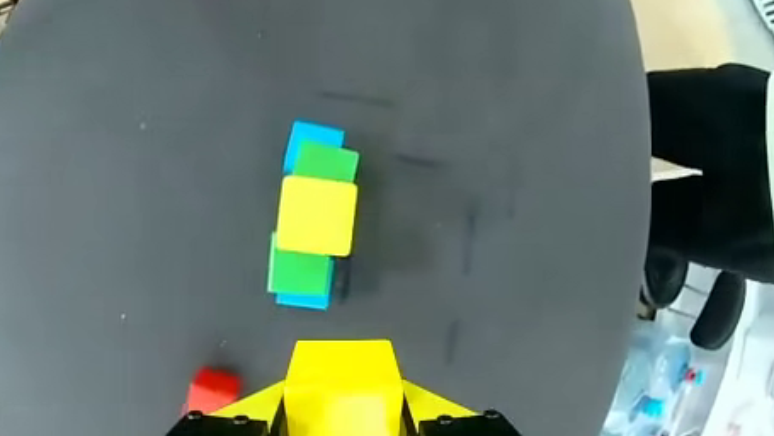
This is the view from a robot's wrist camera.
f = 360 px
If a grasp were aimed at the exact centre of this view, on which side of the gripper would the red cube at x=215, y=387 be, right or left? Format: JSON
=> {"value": "left"}
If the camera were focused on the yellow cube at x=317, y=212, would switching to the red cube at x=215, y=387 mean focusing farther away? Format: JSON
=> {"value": "yes"}
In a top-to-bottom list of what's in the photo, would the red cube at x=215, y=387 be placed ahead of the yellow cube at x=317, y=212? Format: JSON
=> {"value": "no"}
